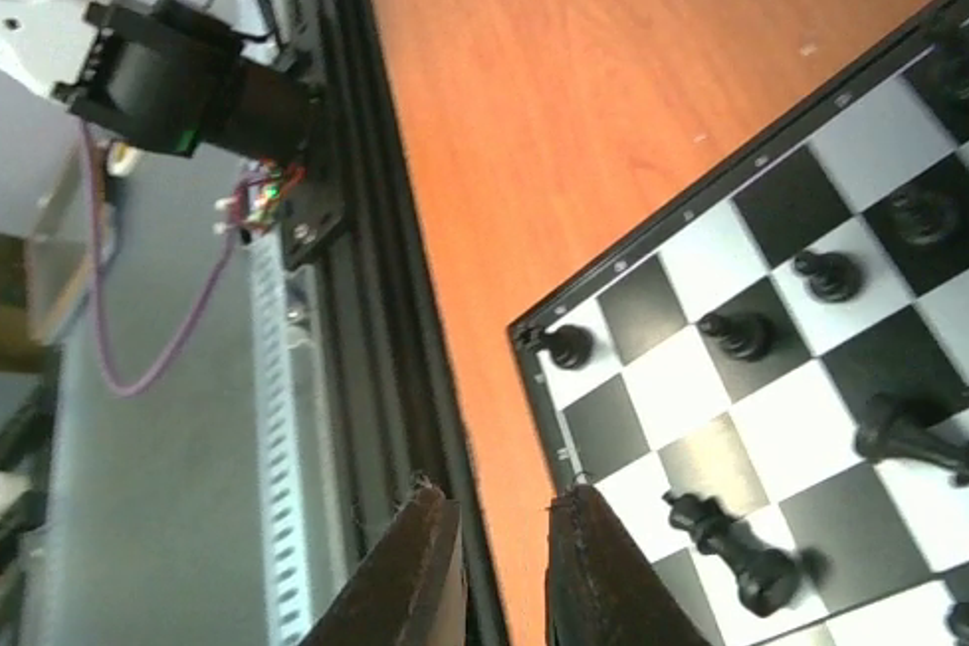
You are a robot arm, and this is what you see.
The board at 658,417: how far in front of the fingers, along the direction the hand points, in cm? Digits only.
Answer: 14.2
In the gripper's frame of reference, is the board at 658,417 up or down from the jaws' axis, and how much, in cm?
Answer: 9.2 down
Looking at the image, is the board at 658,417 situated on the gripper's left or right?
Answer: right
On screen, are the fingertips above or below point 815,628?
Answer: above
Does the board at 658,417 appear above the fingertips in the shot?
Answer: yes
